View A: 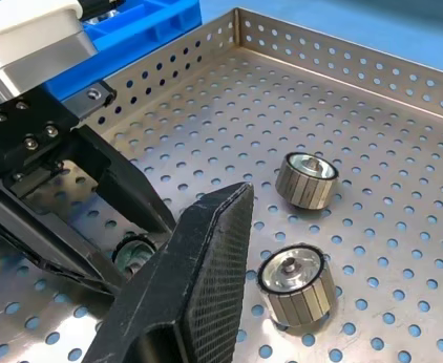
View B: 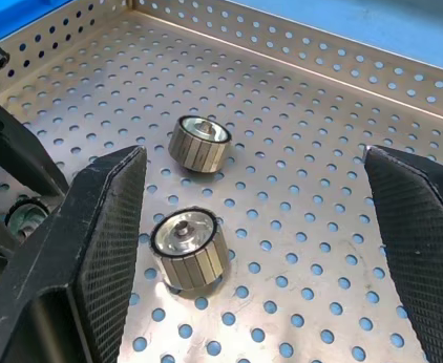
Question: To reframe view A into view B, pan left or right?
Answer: right

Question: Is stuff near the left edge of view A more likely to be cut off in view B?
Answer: yes

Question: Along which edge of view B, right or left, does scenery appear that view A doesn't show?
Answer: right

